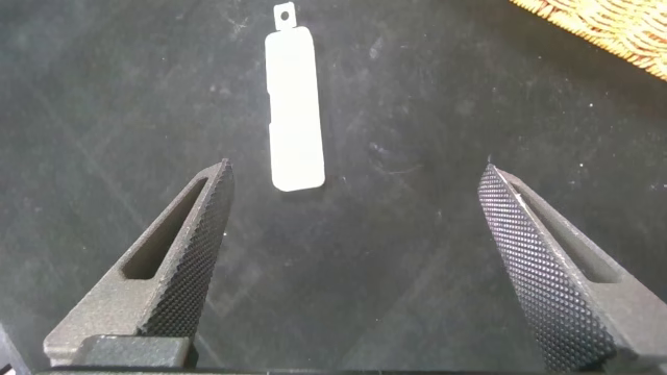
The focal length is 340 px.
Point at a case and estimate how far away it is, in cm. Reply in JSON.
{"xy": [292, 109], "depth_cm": 25.5}
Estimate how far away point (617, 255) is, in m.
0.20
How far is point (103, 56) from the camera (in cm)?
31.7
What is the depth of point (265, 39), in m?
0.28
